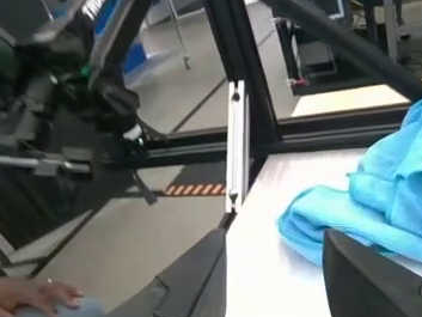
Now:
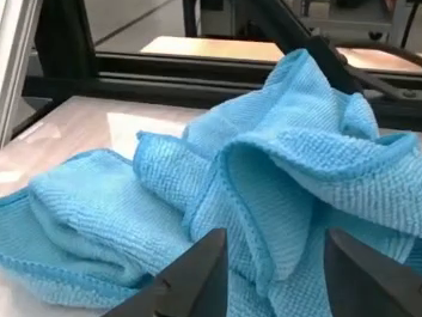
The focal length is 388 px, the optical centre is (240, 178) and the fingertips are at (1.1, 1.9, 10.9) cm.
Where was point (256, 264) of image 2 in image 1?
out of view
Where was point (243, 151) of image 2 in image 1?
[415, 174]
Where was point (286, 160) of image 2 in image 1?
out of view
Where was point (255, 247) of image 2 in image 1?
out of view
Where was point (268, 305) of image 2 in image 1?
out of view
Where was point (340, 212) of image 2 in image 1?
out of view
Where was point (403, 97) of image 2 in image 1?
out of view
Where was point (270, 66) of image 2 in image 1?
[398, 108]
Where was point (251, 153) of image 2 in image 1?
[419, 174]
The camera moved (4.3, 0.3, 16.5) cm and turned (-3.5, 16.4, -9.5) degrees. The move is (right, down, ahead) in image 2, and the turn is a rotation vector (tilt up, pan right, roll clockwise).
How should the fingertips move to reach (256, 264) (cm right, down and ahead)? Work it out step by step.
In image 1: out of view, so can't triangulate
Depth ≈ 13.6 cm
Right of the camera = (x - centre x) · depth / focal length = (256 - 240) · 13.6 / 388 = 0.6 cm
Down from the camera = (y - centre y) · depth / focal length = (264 - 178) · 13.6 / 388 = 3.0 cm
From the fingertips = (right, down, depth) - fingertips = (0.6, 3.0, 13.6) - (1.1, 1.9, 10.9) = (-0.5, 1.1, 2.7) cm
Would the fingertips close on that exact spot? no
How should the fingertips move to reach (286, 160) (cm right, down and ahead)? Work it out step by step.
In image 1: out of view, so can't triangulate
Depth ≈ 12.0 cm
Right of the camera = (x - centre x) · depth / focal length = (286 - 240) · 12.0 / 388 = 1.4 cm
Down from the camera = (y - centre y) · depth / focal length = (160 - 178) · 12.0 / 388 = -0.6 cm
From the fingertips = (right, down, depth) - fingertips = (1.4, -0.6, 12.0) - (1.1, 1.9, 10.9) = (0.3, -2.5, 1.1) cm
Would the fingertips close on that exact spot? no
